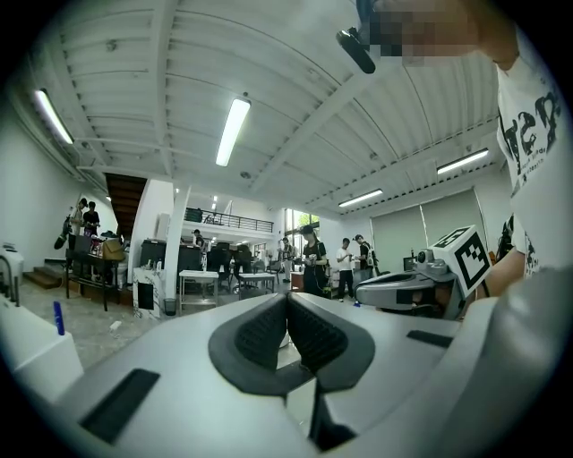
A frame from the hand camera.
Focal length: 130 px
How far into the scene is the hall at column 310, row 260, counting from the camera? I'd estimate 213 centimeters.
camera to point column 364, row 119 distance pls Its depth is about 155 centimeters.
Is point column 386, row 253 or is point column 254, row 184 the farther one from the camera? Point column 386, row 253 is more distant.
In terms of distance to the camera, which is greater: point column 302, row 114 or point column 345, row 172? The farther one is point column 345, row 172.
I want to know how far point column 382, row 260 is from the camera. 426 centimeters.
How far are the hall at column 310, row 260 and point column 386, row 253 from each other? 384 centimeters or so.
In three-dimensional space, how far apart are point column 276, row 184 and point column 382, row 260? About 451 centimeters apart.
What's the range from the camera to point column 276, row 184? About 354 centimeters from the camera.
